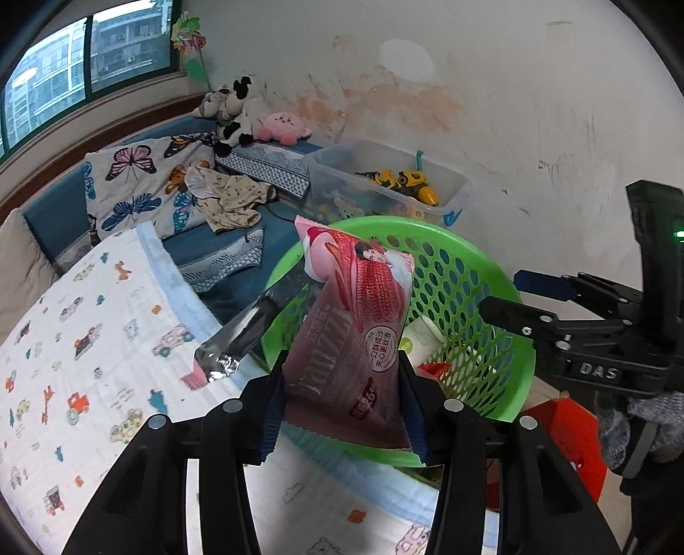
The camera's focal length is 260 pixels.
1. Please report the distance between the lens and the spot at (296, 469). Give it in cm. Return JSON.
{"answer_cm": 16.5}
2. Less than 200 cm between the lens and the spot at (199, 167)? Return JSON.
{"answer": true}
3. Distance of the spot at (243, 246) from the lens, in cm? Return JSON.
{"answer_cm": 75.4}
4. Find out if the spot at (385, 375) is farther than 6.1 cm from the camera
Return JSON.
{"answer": true}
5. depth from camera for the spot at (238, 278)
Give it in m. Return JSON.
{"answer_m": 0.684}
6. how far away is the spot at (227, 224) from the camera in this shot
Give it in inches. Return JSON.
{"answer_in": 32.4}
